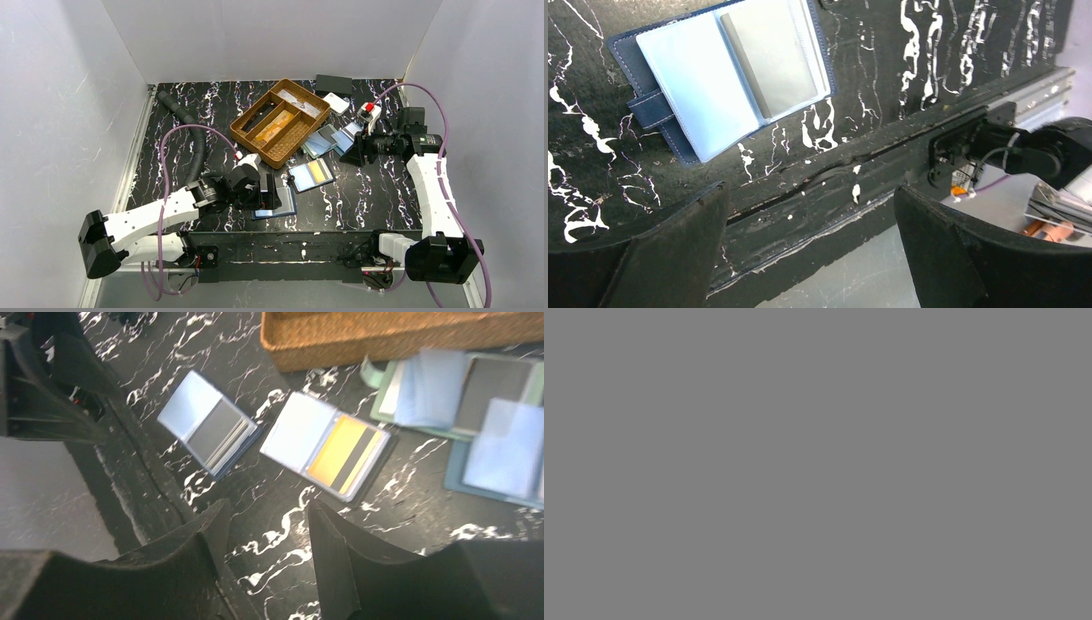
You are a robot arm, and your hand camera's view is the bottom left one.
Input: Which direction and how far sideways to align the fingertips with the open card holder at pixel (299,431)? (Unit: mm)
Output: right: 39 mm
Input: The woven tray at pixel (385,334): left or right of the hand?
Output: right
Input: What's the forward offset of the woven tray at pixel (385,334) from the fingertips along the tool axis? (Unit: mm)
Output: 217 mm
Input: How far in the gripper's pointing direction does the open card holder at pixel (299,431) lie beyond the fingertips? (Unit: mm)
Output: 195 mm
